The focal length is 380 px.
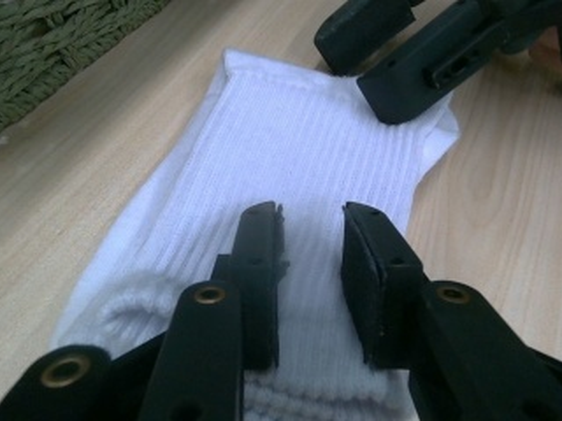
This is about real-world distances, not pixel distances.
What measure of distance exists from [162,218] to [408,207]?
0.07 meters

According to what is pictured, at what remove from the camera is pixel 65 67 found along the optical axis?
12.8cm

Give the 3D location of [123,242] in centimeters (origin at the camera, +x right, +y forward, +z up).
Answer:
(-3.9, 9.3, -0.8)

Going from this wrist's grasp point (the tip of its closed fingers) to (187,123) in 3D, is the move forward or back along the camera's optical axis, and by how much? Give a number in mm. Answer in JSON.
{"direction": "forward", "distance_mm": 21}

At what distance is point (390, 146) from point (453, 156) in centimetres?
5.1

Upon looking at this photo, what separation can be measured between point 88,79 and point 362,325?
0.12 meters

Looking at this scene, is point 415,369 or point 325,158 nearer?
point 415,369

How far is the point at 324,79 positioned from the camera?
0.452 ft

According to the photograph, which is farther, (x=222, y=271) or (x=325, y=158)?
(x=325, y=158)

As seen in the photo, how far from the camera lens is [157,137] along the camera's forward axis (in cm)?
13.1

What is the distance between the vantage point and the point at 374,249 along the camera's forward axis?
0.08 m

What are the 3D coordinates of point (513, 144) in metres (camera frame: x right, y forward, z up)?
(0.107, 0.175, 0.030)

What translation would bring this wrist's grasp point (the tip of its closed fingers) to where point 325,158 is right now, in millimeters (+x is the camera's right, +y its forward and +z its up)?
(6, 0, 23)

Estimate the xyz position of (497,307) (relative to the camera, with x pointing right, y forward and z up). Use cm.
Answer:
(7.5, 13.2, -3.4)

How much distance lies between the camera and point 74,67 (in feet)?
0.43

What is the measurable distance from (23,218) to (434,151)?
0.449ft

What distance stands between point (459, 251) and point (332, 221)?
2.52 inches

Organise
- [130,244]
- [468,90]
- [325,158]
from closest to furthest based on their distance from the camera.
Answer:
[130,244], [325,158], [468,90]

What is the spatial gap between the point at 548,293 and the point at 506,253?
0.78 inches

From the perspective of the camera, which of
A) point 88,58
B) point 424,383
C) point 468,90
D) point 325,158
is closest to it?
point 424,383

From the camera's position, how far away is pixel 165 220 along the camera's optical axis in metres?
0.09

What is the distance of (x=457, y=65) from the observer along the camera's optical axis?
122 mm

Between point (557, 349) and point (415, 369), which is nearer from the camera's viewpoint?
point (415, 369)

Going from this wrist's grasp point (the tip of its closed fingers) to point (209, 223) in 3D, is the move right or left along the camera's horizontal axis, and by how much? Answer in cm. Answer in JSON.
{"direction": "left", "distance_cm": 2.5}

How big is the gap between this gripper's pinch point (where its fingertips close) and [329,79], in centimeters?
6.2

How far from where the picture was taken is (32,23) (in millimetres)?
109

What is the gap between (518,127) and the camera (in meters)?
0.18
